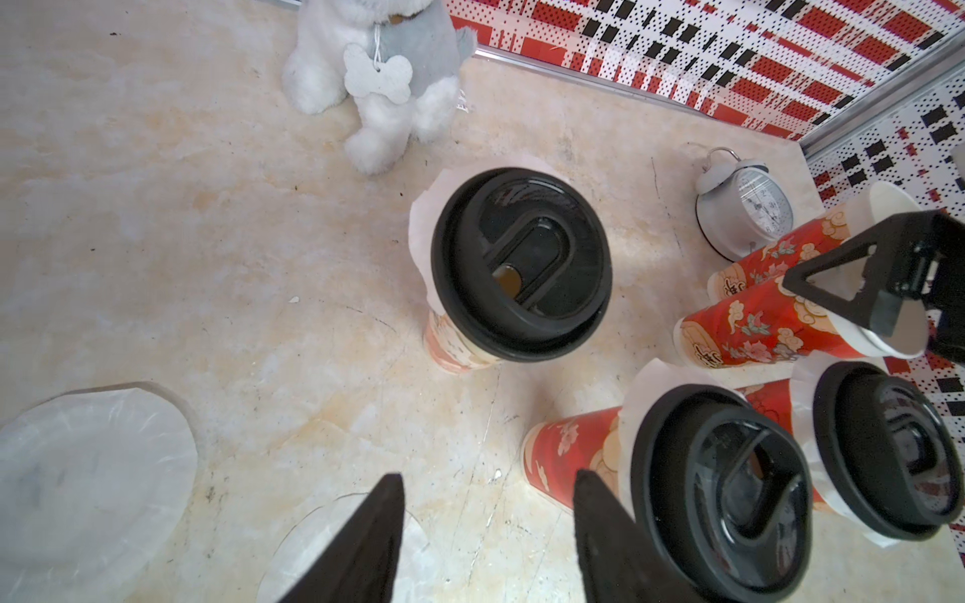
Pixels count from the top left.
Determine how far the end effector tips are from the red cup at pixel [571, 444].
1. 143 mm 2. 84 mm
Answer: 1. 143 mm
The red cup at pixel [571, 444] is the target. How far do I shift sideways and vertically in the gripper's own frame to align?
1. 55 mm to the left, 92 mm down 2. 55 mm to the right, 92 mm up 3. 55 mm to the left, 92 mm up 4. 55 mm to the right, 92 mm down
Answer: 4. 55 mm to the right, 92 mm down
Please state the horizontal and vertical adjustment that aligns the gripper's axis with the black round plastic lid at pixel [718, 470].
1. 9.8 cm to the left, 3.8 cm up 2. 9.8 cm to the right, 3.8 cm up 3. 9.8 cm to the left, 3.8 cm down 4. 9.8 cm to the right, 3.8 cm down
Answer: 4. 9.8 cm to the right, 3.8 cm down
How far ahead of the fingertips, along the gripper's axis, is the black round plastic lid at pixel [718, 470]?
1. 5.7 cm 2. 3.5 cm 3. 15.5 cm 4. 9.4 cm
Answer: 2. 3.5 cm
